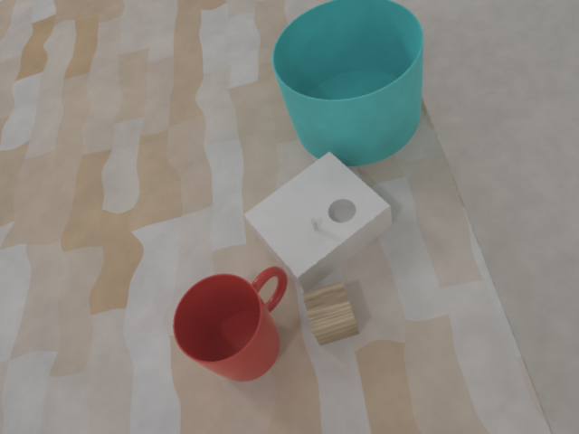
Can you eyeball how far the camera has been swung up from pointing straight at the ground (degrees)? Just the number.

34

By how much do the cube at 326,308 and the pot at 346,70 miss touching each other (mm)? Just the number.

161

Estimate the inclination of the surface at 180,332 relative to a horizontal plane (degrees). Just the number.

89

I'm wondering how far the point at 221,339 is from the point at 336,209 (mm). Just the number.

180

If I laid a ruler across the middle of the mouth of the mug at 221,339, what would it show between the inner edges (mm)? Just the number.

77

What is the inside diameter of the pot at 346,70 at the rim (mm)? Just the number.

157

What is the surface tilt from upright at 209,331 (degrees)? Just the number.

6

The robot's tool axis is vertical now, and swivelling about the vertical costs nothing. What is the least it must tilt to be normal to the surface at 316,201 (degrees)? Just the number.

0

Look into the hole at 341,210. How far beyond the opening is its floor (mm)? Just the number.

15

